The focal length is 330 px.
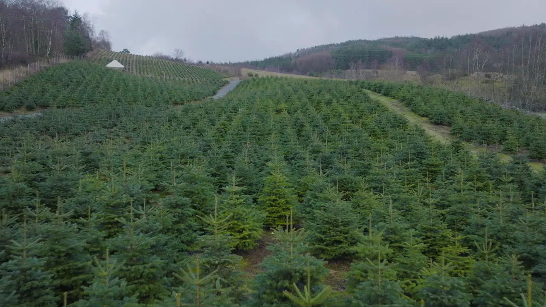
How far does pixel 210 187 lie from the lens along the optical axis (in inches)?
368

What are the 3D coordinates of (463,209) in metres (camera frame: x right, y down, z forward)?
(5.19, 1.54, 8.88)

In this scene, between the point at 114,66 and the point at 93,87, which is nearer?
the point at 93,87

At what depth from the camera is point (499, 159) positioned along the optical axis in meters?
14.7

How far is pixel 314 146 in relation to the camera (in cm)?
1585

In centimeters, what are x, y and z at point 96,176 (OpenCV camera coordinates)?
(-553, 73, 1022)

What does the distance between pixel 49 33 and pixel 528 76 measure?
8507 centimetres

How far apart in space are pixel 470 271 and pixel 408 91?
31822 mm

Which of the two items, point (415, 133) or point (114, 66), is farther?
point (114, 66)

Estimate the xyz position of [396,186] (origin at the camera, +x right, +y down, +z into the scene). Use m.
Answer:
(3.90, 1.03, 10.33)

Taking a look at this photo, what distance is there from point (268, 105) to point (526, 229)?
24850mm

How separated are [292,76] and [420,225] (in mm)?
71148

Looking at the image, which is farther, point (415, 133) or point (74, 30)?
point (74, 30)

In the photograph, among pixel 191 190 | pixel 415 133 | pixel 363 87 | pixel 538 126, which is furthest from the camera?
pixel 363 87

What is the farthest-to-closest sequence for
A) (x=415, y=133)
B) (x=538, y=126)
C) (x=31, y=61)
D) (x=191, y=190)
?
(x=31, y=61) → (x=538, y=126) → (x=415, y=133) → (x=191, y=190)

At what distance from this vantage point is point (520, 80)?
159 ft

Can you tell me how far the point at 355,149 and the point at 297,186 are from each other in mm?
5375

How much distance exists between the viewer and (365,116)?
25.1m

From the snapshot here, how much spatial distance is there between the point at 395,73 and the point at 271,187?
2549 inches

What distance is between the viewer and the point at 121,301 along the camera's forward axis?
15.0ft

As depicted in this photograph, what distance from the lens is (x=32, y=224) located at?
6211mm

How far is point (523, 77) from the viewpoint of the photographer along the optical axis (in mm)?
44781

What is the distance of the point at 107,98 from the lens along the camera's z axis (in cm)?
3941
